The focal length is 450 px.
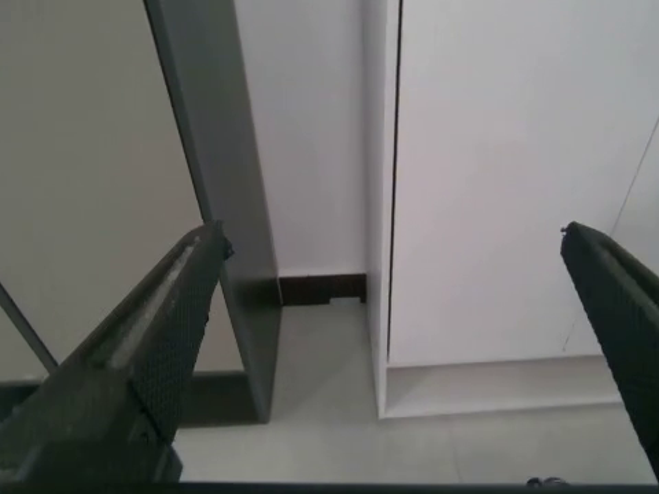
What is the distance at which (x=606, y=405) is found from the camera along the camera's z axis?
670 mm

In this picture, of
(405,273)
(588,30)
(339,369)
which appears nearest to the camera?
(588,30)

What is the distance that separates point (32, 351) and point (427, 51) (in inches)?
22.76

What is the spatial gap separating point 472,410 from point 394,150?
0.45 m

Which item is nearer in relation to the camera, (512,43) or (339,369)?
(512,43)

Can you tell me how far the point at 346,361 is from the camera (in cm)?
75.1

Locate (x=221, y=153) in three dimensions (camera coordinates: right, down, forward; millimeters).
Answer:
(-119, -104, 510)

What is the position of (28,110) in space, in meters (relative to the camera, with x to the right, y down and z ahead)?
(-0.260, -0.118, 0.407)

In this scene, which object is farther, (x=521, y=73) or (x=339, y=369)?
(x=339, y=369)

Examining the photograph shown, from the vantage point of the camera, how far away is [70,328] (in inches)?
21.97

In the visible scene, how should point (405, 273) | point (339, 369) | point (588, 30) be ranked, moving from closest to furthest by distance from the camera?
1. point (588, 30)
2. point (405, 273)
3. point (339, 369)

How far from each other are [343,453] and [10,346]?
0.45 m

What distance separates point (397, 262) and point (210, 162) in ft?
0.74

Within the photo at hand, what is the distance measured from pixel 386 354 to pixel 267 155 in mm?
352

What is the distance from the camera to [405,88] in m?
0.39

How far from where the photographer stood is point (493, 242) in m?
0.48

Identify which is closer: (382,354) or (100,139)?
(100,139)

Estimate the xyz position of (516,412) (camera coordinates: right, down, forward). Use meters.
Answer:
(0.292, 0.258, 0.676)

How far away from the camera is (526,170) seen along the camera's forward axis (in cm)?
43.1

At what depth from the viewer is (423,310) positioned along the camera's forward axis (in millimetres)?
545

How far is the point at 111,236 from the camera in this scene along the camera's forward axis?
479 mm

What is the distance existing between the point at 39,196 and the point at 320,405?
0.47m

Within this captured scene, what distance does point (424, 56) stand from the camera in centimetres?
37.0
